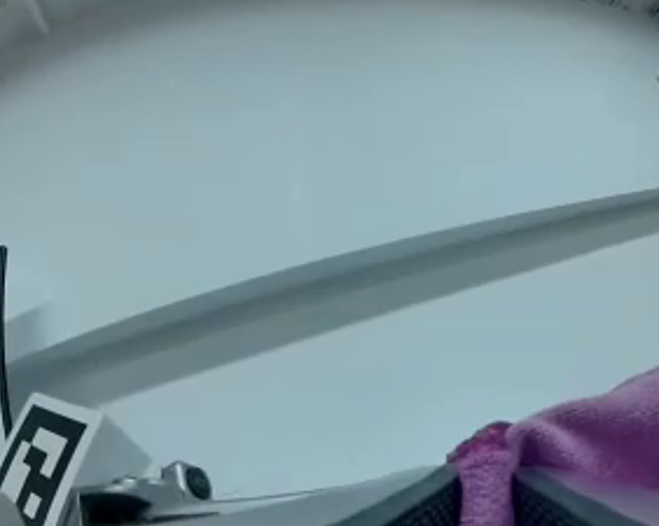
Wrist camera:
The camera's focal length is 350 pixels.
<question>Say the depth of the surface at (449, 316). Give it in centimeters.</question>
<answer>The depth is 102.9 centimeters.</answer>
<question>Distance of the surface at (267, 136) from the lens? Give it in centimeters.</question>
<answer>Its depth is about 114.9 centimeters.</answer>
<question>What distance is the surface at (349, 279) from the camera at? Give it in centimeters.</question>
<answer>Roughly 110.4 centimeters.</answer>
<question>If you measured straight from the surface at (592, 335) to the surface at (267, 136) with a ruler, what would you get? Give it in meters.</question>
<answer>Around 1.256 meters.</answer>
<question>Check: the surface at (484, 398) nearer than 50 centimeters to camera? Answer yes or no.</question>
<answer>no</answer>
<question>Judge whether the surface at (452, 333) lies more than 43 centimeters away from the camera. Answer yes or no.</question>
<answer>yes</answer>
